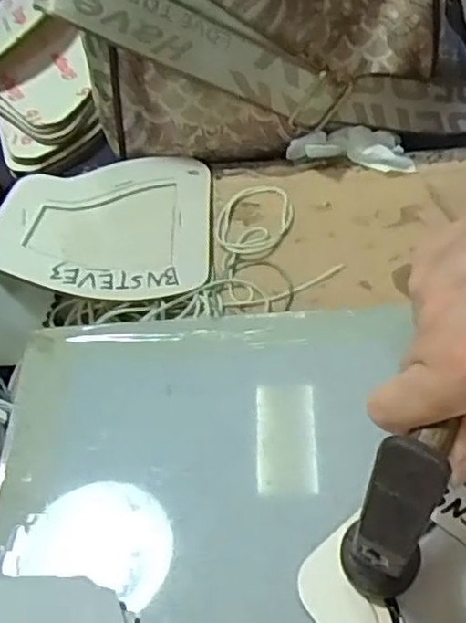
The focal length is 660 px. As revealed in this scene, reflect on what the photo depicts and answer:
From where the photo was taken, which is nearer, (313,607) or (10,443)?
(313,607)

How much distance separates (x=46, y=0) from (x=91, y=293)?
6.75 inches

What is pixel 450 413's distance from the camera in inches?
8.89

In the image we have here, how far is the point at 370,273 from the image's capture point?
0.376 meters

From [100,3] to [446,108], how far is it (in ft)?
0.773

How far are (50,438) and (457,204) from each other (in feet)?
0.880

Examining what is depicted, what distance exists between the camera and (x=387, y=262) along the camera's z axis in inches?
14.94

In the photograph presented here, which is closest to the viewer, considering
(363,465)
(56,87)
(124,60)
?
(363,465)

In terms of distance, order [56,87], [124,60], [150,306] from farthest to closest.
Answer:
[56,87] > [124,60] > [150,306]

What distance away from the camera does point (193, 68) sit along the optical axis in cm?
40.5

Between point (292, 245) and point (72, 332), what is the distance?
0.140 metres

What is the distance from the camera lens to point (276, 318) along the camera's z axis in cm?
33.1

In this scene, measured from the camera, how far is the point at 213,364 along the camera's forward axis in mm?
322

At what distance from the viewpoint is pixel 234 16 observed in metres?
0.389

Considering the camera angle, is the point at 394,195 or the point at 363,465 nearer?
the point at 363,465

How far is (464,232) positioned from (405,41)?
0.219 metres

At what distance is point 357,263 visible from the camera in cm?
38.2

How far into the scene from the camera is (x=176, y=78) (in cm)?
41.1

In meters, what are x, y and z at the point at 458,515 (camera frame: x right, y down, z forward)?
(0.090, 0.082, 0.257)

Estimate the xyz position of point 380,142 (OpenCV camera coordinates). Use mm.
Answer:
(99, -112, 443)

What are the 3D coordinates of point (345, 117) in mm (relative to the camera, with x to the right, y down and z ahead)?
(73, -126, 436)

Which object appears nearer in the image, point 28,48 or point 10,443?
point 10,443

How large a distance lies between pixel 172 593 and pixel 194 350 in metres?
0.117
